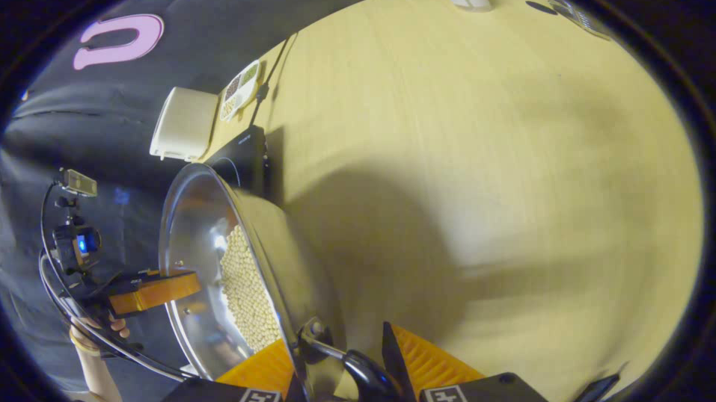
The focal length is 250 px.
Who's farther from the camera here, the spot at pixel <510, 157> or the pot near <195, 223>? The pot near <195, 223> is the more distant one.
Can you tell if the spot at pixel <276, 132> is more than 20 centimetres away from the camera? yes
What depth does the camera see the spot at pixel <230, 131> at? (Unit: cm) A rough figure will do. Roughly 50 centimetres.
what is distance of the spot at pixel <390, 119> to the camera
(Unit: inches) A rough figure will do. Somewhere near 10 inches.
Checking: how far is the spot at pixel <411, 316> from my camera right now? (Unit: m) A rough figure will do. I'd say 0.22 metres.
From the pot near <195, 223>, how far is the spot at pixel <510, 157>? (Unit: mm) It comes to 333 millimetres.
